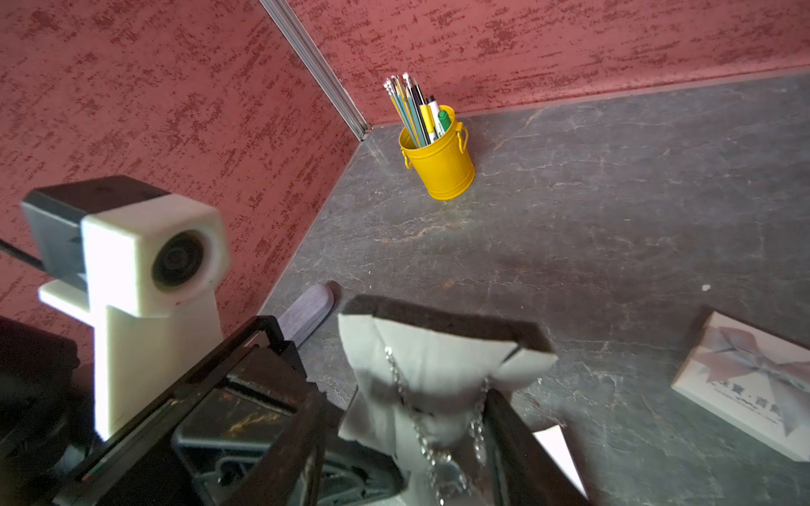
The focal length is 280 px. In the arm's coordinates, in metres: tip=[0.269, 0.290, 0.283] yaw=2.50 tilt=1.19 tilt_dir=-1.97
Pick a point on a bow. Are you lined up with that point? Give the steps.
Bow: pixel (735, 357)
Spot straight below the gripper: (401, 409)
Error right in the image ≈ 0.171 m
Error up in the image ≈ 0.059 m
Image right, in the arm's axes = (cos(yaw), sin(yaw)) = (cos(2.50), sin(2.50)) = (-0.801, 0.598)
Image up, in the arm's axes = (-sin(yaw), cos(yaw)) = (-0.598, -0.801)
Move = error right · image right + error up · image up = 0.171 · (-0.801, 0.598) + 0.059 · (-0.598, -0.801) = (-0.172, 0.055) m
New position = tip + move = (0.269, 0.290) + (-0.172, 0.055) = (0.097, 0.345) m
Distance to move = √((-0.172)² + 0.055²) = 0.181 m
Lined up (within 0.02 m)? 0.181 ≥ 0.02, so no
